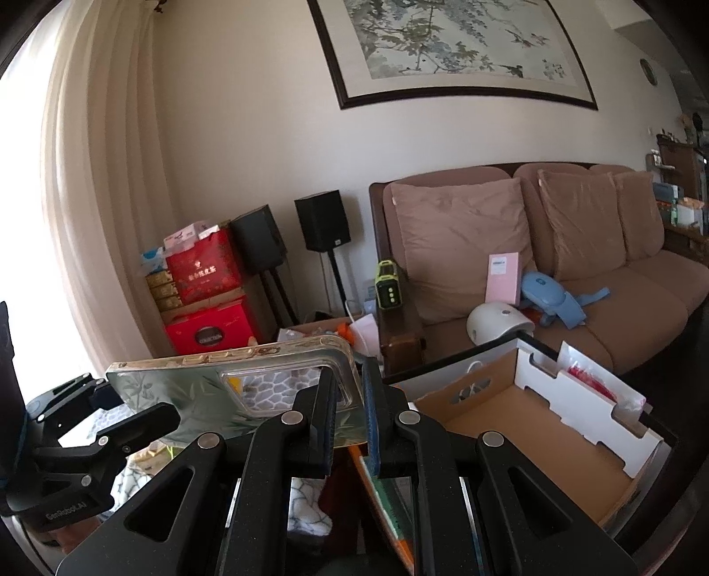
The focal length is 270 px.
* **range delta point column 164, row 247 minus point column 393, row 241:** -22.2 centimetres.
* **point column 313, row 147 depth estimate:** 108.4 centimetres.
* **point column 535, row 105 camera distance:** 93.3 centimetres.
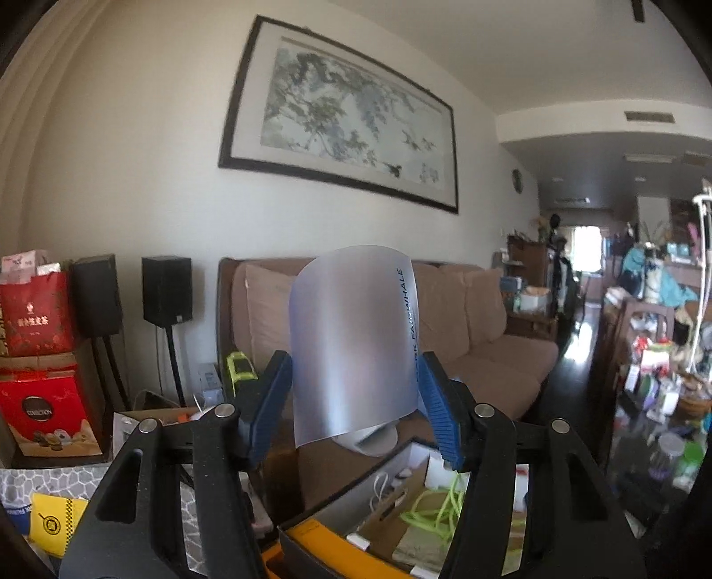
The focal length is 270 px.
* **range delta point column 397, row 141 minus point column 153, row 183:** 72.7 centimetres.
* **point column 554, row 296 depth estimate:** 277.2 centimetres.
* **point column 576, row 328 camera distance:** 315.2 centimetres.
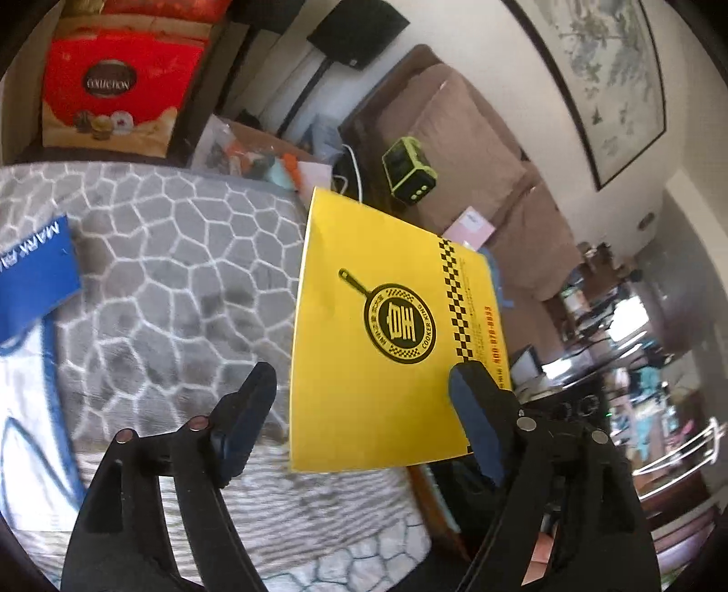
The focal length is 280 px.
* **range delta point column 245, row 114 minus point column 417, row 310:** 57.9 centimetres.
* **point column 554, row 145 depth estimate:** 106.5 centimetres.
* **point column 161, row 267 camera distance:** 16.3 centimetres.
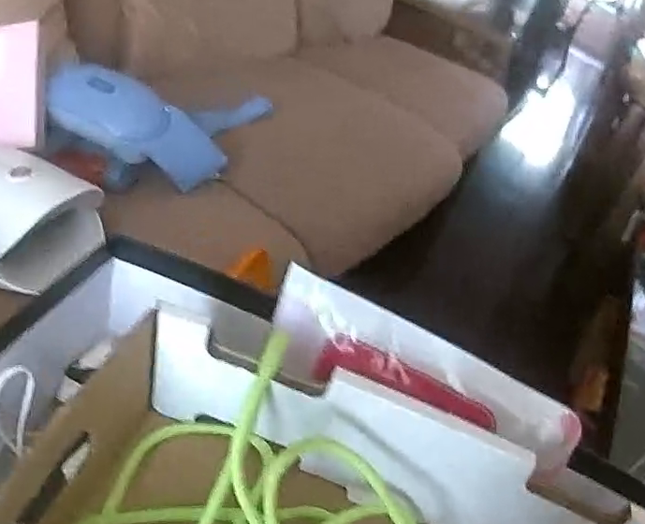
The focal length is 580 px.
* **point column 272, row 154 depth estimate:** 89.3 centimetres.
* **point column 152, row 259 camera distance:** 29.2 centimetres.
